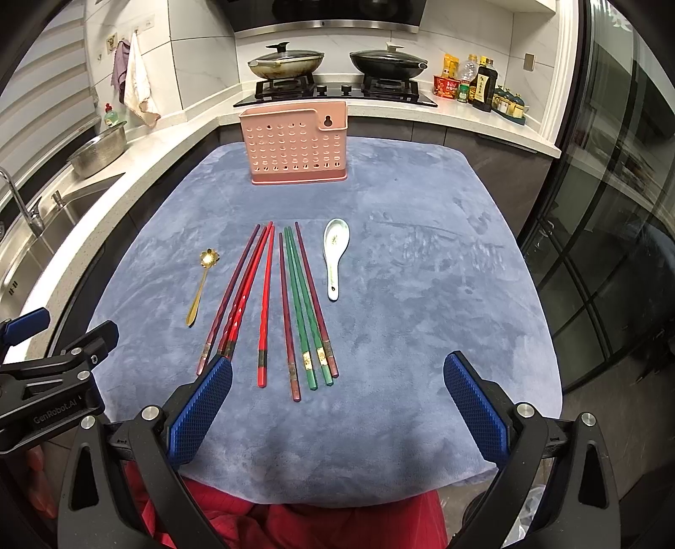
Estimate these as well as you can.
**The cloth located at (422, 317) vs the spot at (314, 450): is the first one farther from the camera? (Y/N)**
Y.

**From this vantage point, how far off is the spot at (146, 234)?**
Approx. 39.4 centimeters.

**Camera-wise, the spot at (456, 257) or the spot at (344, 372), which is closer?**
The spot at (344, 372).

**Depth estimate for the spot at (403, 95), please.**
Approx. 80.2 centimeters.

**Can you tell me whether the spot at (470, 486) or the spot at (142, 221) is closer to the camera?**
The spot at (470, 486).

